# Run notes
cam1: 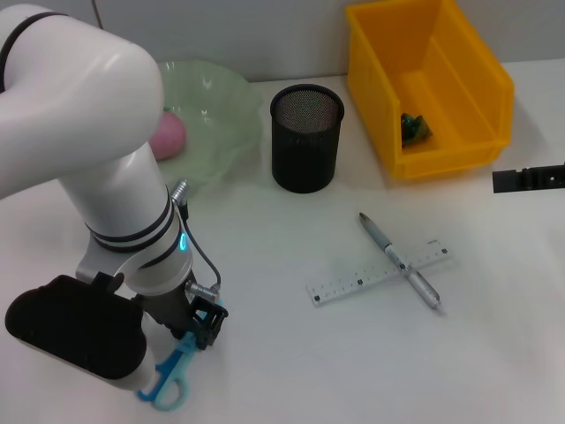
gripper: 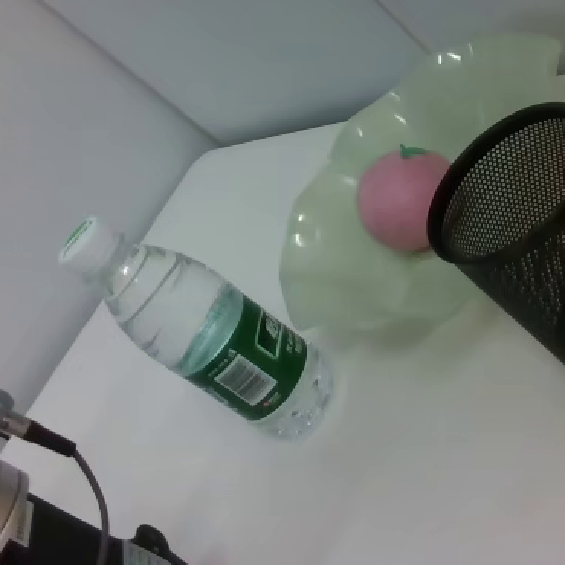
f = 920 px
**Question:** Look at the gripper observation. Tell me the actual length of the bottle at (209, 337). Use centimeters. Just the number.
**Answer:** 18.1

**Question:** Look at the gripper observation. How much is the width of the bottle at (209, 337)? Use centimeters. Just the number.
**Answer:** 5.9

